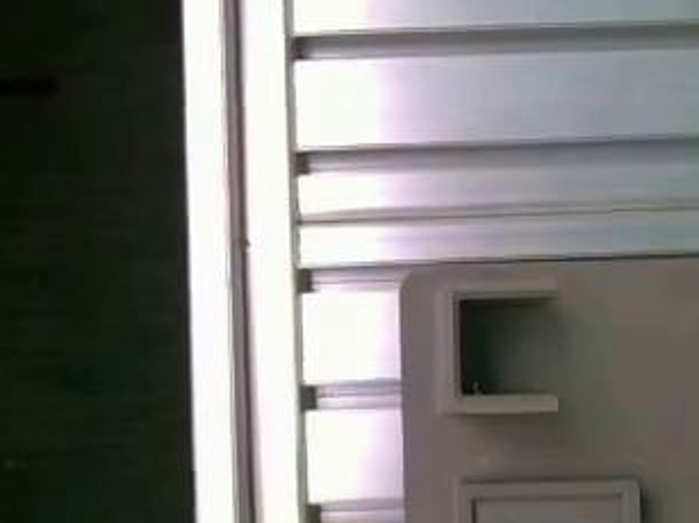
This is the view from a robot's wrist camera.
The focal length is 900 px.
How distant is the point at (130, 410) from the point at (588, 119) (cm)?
97.8 cm

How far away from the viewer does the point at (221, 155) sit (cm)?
31.8 cm

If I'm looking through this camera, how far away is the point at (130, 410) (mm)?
1182 mm

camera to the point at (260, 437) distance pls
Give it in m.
0.308 m

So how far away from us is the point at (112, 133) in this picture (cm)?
122.8 cm

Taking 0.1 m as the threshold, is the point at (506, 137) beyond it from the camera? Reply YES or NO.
YES

